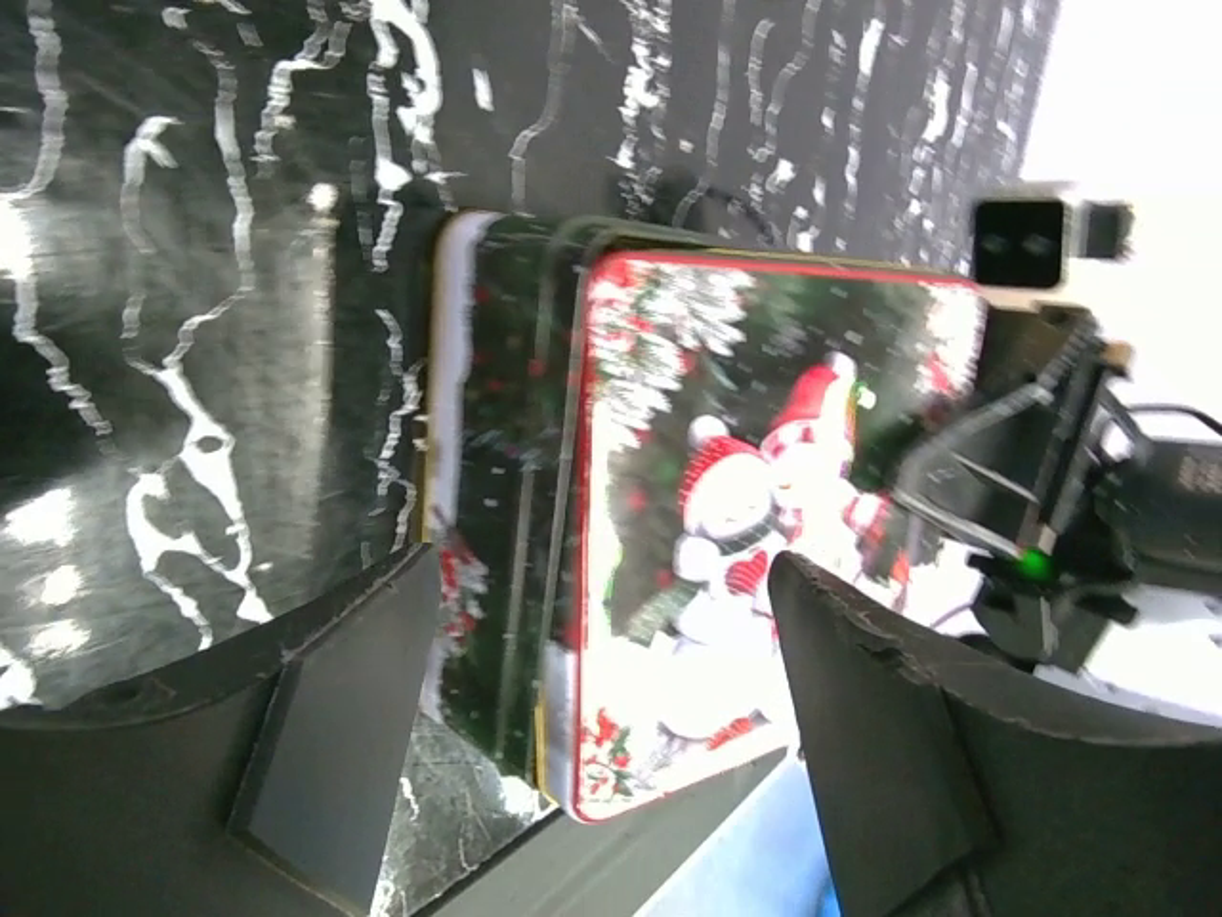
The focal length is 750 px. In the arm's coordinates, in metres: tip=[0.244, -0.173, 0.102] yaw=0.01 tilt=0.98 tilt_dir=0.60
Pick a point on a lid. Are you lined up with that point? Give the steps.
Lid: at (762, 459)
Spot straight below the gripper: (337, 449)
Offset right in the picture ≈ 0.092 m
Offset up in the picture ≈ -0.009 m
Picture right, in the arm's axes = (cos(yaw), sin(yaw)) = (cos(0.01), sin(0.01)) = (1.000, 0.010)
Picture up, in the arm's axes = (-sin(yaw), cos(yaw)) = (-0.010, 1.000)
Move = offset right · picture right + offset up · picture up = 0.092 · (1.000, 0.010) + (-0.009) · (-0.010, 1.000) = (0.092, -0.008) m
New position = tip + move = (0.244, -0.173) + (0.092, -0.008) = (0.336, -0.181) m
Distance to move = √(0.092² + (-0.008)²) = 0.092 m
Lined up (within 0.02 m)? 0.092 ≥ 0.02, so no
